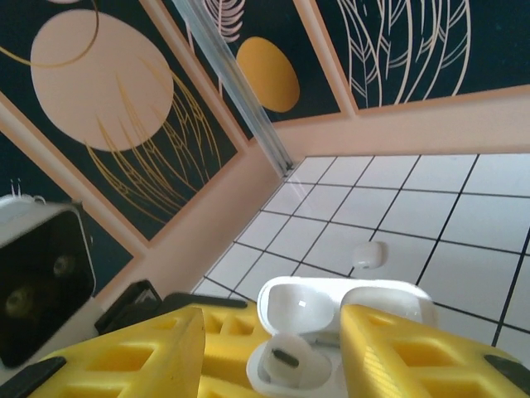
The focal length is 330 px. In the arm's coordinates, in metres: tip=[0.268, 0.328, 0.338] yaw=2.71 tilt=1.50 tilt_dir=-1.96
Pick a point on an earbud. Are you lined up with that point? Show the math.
Earbud: at (293, 365)
Where the gripper would land if it went straight down: (294, 350)
Error right in the image ≈ -0.001 m
Error up in the image ≈ -0.004 m
Image right, in the arm's axes = (cos(yaw), sin(yaw)) = (cos(2.71), sin(2.71)) = (-0.908, 0.418)
Image up, in the arm's axes = (-sin(yaw), cos(yaw)) = (-0.418, -0.908)
Move = error right · image right + error up · image up = -0.001 · (-0.908, 0.418) + (-0.004) · (-0.418, -0.908) = (0.003, 0.003) m
New position = tip + move = (0.268, 0.328) + (0.003, 0.003) = (0.271, 0.331) m
Distance to move = √(0.003² + 0.003²) = 0.004 m
Lined up (within 0.02 m)? 0.004 < 0.02, so yes
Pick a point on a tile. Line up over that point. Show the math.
Tile: at (466, 278)
Where the gripper would land if it went straight down: (294, 350)
Error right in the image ≈ 0.114 m
Error up in the image ≈ 0.240 m
Image right, in the arm's axes = (cos(yaw), sin(yaw)) = (cos(2.71), sin(2.71)) = (-0.908, 0.418)
Image up, in the arm's axes = (-sin(yaw), cos(yaw)) = (-0.418, -0.908)
Move = error right · image right + error up · image up = 0.114 · (-0.908, 0.418) + 0.240 · (-0.418, -0.908) = (-0.204, -0.170) m
New position = tip + move = (0.268, 0.328) + (-0.204, -0.170) = (0.064, 0.158) m
Distance to move = √((-0.204)² + (-0.170)²) = 0.266 m
Already lined up (within 0.02 m)? 0.266 ≥ 0.02, so no
